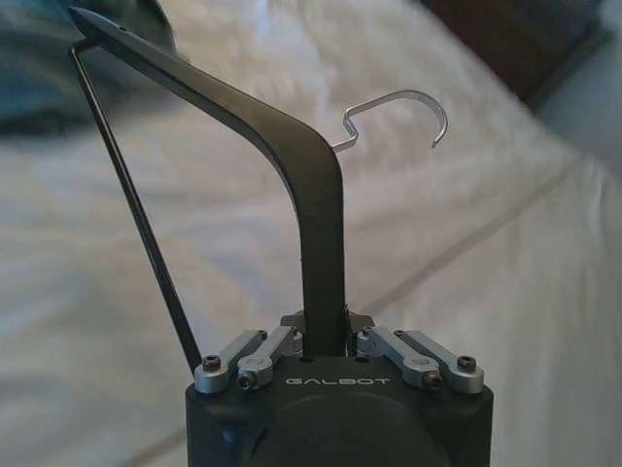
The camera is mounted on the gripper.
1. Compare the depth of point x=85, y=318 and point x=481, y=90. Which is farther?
Probably point x=481, y=90.
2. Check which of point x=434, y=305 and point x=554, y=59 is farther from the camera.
That would be point x=554, y=59.
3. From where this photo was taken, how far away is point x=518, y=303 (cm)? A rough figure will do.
It's about 50cm away.
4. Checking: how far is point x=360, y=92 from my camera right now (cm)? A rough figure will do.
Somewhere near 85cm.
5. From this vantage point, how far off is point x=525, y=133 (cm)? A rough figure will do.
Around 127cm.
